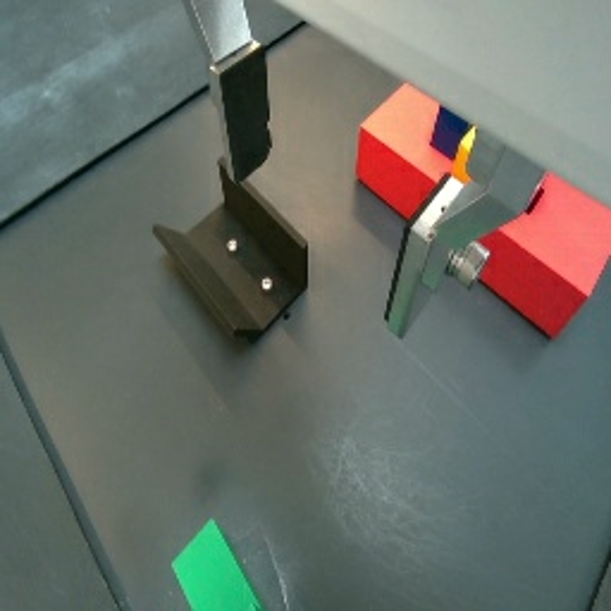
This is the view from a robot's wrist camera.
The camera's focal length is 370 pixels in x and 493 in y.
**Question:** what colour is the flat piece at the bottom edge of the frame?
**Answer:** It's green.

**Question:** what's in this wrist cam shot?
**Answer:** Two gripper fingers over a dark grey work surface, with a black angled bracket held down by two screws, a long red block, and part of a green piece at the bottom edge.

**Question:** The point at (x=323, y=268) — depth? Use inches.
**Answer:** approx. 14.6 in

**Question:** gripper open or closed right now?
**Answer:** It's open, with a clear gap between the fingers.

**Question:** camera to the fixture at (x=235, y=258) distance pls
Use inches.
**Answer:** approx. 14.5 in

